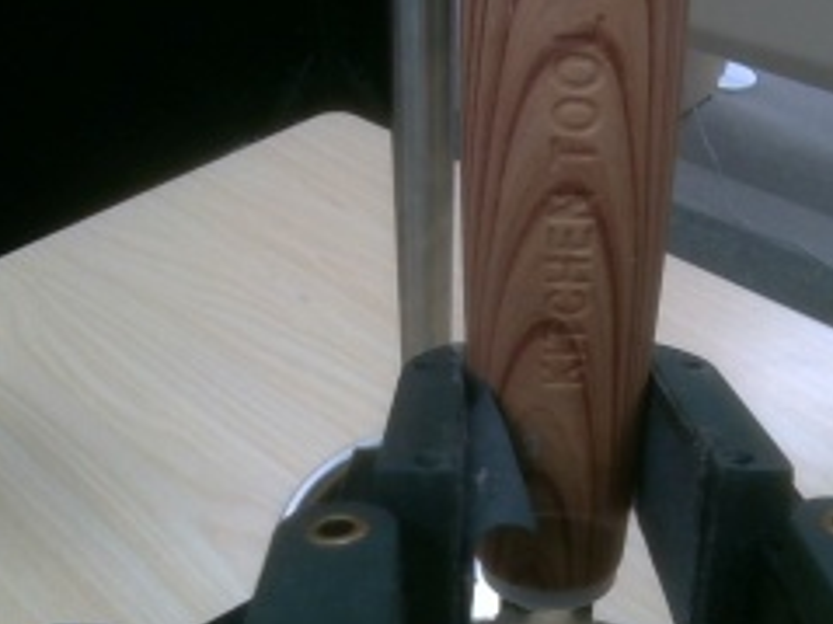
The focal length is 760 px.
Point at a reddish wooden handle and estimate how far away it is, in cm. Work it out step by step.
Location: (576, 200)
Opposite edges: (465, 270), (660, 270)
Size in the image = 660 - 465 = 195 px
Actual size ≈ 2.3 cm
Depth = focal length · actual size / size in the image = 760 · 2.3 / 195 = 9.0 cm
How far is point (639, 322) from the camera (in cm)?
9.1
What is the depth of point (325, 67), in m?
1.534
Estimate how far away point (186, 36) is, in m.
1.288
